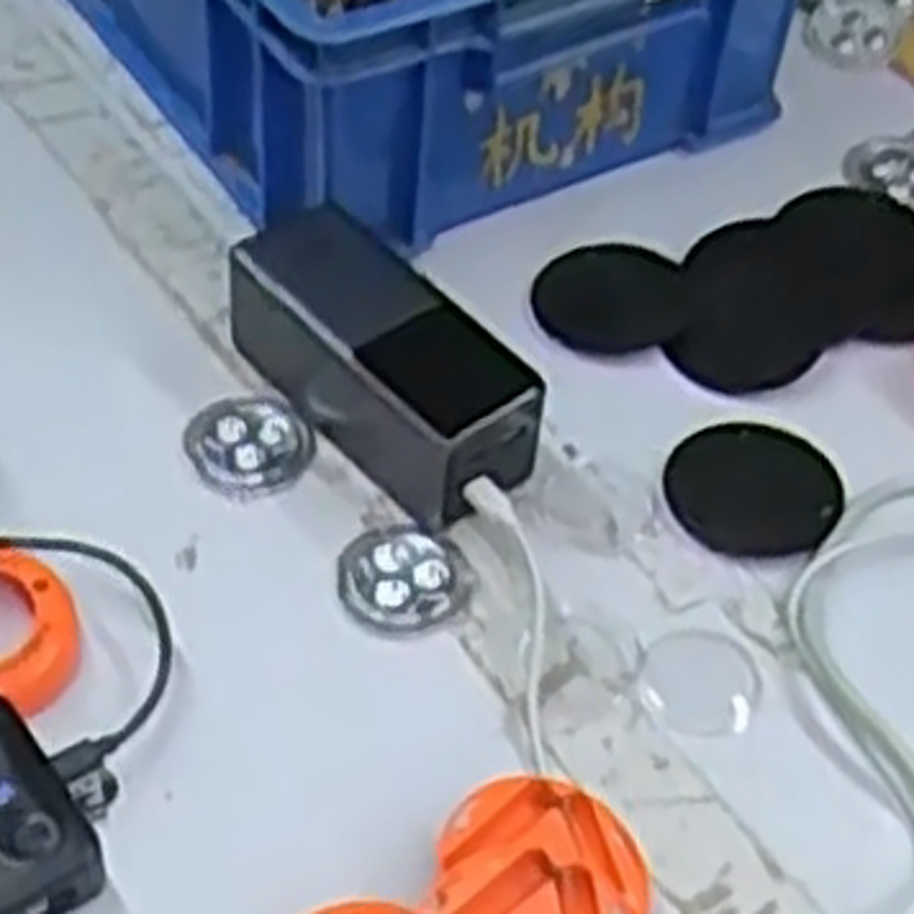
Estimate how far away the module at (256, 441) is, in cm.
65.1
